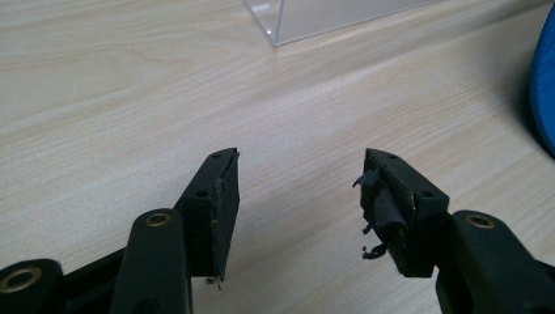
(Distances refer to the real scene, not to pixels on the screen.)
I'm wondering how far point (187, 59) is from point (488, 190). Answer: Looks like 17.2 centimeters.
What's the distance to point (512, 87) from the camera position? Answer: It's about 17.8 centimeters away.
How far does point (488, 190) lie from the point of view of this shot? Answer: Roughly 14.3 centimeters from the viewpoint.
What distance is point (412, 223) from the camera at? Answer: The camera is 7.2 centimeters from point (412, 223).
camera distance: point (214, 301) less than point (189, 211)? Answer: no
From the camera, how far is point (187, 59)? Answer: About 15.4 centimeters from the camera.
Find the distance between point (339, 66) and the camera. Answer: 16.6 centimeters.
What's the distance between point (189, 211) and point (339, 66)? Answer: I get 13.3 centimeters.
